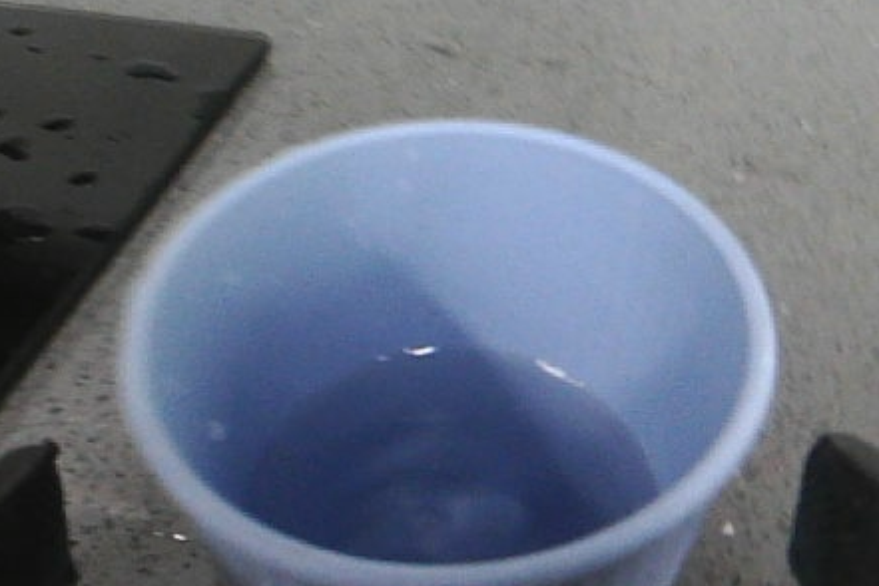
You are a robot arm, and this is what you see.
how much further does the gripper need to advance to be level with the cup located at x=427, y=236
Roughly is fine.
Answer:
0.06 metres
